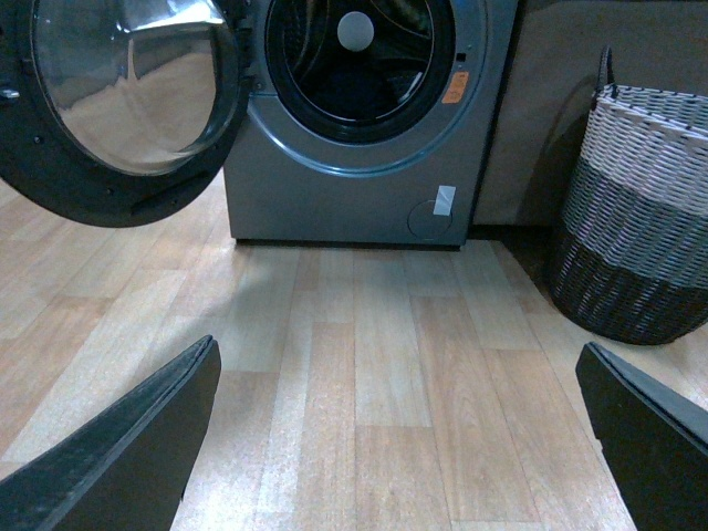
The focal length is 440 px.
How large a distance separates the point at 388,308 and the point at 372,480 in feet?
1.338

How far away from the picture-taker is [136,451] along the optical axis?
0.071m

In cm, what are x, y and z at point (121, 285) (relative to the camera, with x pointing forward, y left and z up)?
(97.6, 51.6, -3.1)

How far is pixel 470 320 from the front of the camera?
0.963 metres

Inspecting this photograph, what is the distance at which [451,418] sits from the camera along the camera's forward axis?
0.739m

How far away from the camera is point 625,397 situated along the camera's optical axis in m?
0.085

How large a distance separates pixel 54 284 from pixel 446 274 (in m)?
0.900

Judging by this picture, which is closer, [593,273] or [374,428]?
[374,428]

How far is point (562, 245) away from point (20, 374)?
1.100 meters

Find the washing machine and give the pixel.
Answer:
(331, 188)

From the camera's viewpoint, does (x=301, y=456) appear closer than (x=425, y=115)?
Yes

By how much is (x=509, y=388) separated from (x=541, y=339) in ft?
0.594

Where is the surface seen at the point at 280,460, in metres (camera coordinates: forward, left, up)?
(0.657, 0.109, -0.282)

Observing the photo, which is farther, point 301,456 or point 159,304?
point 159,304

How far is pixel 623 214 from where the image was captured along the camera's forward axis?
81.8 centimetres

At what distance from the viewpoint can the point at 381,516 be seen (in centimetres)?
59.6

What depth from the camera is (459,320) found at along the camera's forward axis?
96.1 centimetres

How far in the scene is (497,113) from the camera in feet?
3.277
